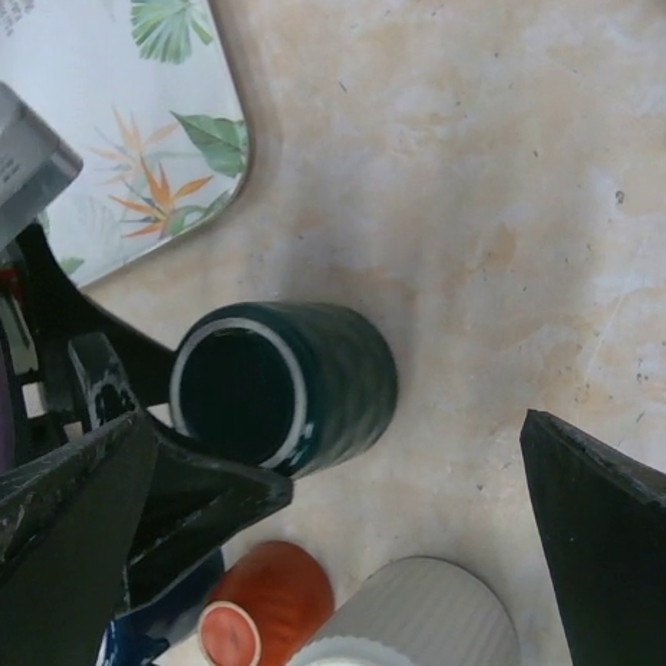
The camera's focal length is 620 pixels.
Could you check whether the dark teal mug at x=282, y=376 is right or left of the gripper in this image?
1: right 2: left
2: left
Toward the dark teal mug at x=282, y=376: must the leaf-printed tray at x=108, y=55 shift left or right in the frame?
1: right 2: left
1: right
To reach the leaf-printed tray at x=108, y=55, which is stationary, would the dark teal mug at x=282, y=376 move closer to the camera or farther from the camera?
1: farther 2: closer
1: farther
